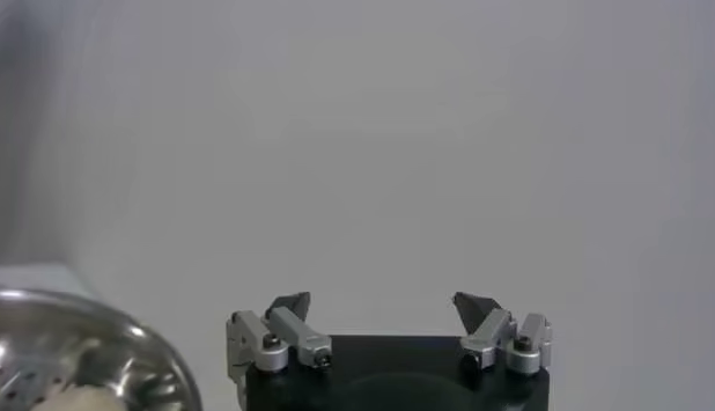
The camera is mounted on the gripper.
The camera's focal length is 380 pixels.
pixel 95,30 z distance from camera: 0.810 m
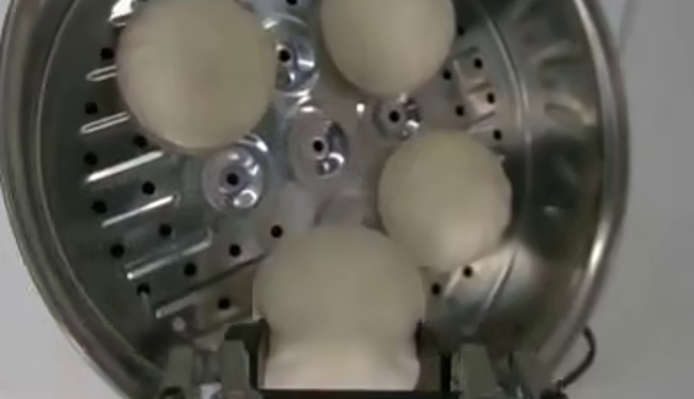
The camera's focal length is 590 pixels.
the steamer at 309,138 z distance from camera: 0.316 m
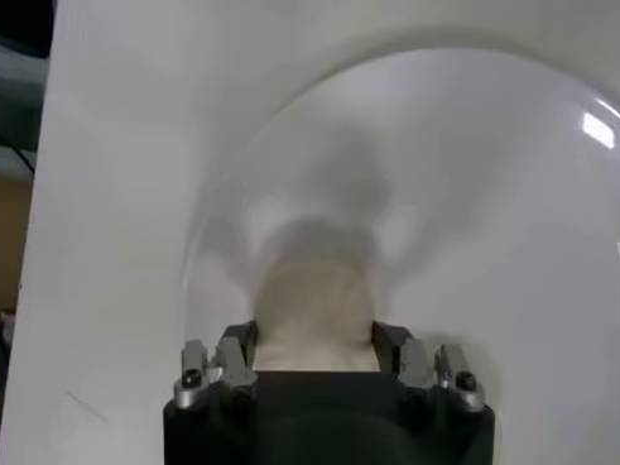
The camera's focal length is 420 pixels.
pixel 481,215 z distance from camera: 0.261 m
